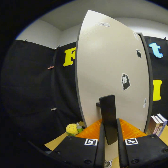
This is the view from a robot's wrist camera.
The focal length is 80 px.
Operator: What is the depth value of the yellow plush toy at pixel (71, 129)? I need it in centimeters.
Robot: 65.2cm
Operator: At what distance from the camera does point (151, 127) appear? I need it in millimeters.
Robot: 304mm
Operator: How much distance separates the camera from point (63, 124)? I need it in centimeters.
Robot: 98.9cm
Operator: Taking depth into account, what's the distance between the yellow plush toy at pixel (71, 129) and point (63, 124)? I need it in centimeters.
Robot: 42.7cm
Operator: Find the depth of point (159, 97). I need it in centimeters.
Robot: 55.4cm
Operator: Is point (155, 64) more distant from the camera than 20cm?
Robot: Yes
